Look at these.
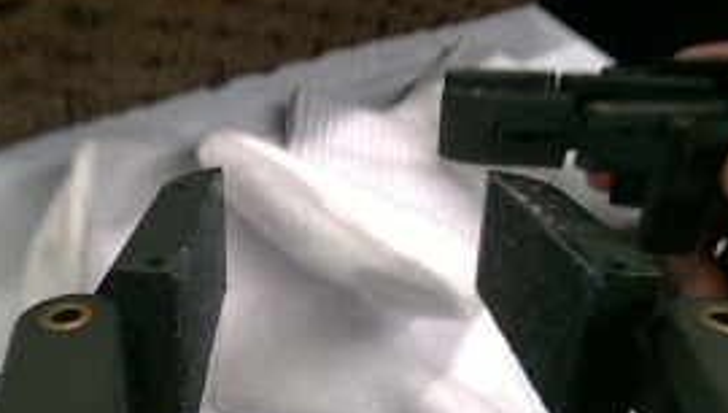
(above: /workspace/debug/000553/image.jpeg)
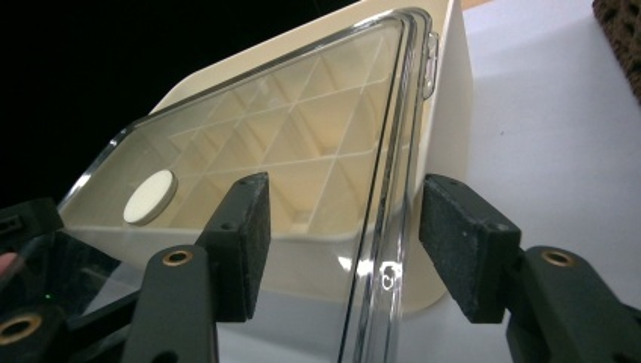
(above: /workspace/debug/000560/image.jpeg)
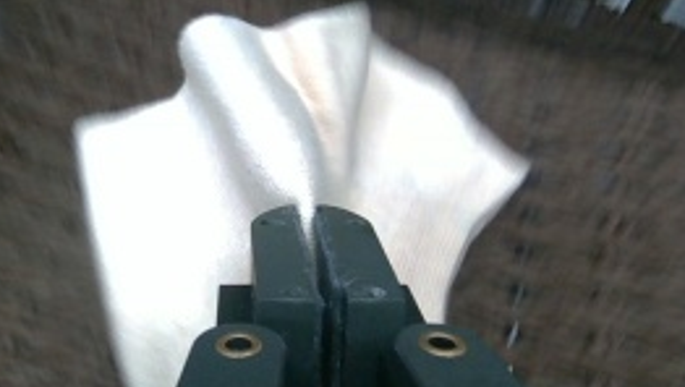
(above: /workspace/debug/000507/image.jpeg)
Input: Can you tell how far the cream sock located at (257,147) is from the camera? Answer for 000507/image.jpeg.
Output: The cream sock located at (257,147) lies at roughly 5.0 inches from the camera.
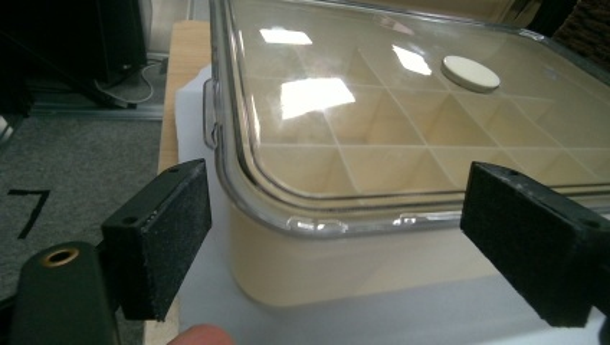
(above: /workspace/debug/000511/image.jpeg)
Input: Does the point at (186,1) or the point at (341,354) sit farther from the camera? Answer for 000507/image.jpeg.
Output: Of the pair the point at (186,1) and the point at (341,354), the one farther out is the point at (186,1).
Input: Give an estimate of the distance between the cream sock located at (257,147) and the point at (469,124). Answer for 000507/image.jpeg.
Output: The distance separating the cream sock located at (257,147) and the point at (469,124) is roughly 2.7 inches.
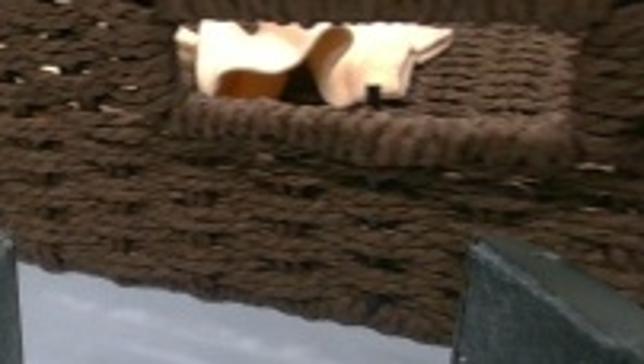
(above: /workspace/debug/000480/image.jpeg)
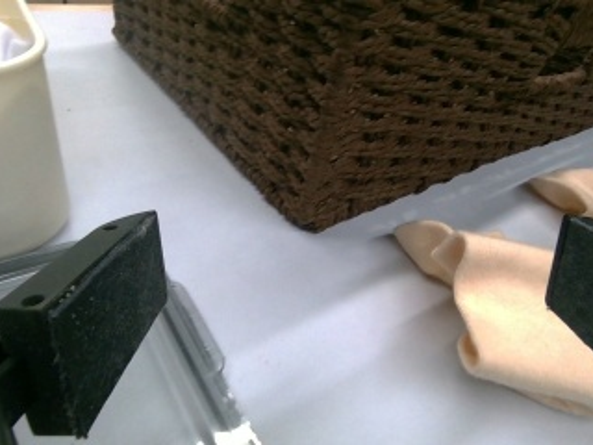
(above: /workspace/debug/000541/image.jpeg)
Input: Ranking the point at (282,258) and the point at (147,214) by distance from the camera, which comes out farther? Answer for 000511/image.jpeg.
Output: Of the point at (282,258) and the point at (147,214), the one with the larger depth is the point at (282,258).
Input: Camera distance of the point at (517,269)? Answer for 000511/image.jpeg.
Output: Measured from the camera, the point at (517,269) is 3.0 inches away.
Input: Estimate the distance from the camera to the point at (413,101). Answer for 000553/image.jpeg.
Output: The range from the camera to the point at (413,101) is 9.4 inches.
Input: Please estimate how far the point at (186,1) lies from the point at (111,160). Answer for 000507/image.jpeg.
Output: The 3D distance between the point at (186,1) and the point at (111,160) comes to 2.6 inches.
